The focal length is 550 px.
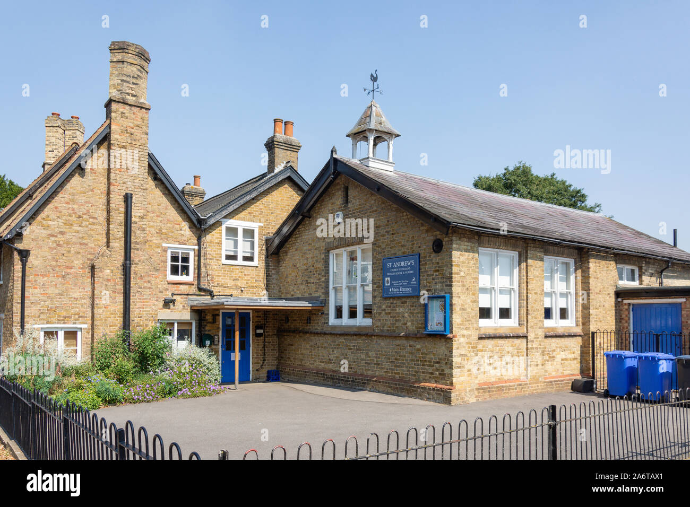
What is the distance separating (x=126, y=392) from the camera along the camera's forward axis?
13.7 metres

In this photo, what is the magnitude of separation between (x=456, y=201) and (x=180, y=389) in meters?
9.19

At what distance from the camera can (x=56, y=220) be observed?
15.5 meters

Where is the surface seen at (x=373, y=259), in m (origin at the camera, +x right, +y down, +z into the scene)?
(0.78, 0.17, 15.09)

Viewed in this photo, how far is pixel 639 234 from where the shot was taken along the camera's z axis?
21.9 meters

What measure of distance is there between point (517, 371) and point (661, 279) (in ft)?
28.1

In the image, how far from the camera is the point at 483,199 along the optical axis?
17.5 m

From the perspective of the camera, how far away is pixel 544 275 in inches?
587

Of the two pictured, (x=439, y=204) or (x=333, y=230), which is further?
(x=333, y=230)

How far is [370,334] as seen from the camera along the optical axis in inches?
583

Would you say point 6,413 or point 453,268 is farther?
point 453,268

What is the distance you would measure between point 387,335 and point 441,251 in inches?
110

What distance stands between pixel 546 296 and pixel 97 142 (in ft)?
44.7

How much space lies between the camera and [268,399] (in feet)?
46.1

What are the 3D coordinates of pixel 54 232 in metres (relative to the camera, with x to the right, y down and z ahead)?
(-8.16, -0.60, 15.42)

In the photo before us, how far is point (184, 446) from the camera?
29.0 ft

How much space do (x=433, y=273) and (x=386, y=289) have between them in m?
1.73

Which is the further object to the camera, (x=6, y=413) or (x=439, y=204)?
(x=439, y=204)

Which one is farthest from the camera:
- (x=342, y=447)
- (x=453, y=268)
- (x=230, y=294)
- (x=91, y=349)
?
(x=230, y=294)

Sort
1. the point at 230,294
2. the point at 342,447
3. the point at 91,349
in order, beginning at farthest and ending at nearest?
the point at 230,294, the point at 91,349, the point at 342,447

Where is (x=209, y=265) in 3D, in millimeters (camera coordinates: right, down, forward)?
(-4438, 391, 17969)

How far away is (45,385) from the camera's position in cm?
1297

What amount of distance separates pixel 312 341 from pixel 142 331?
508cm
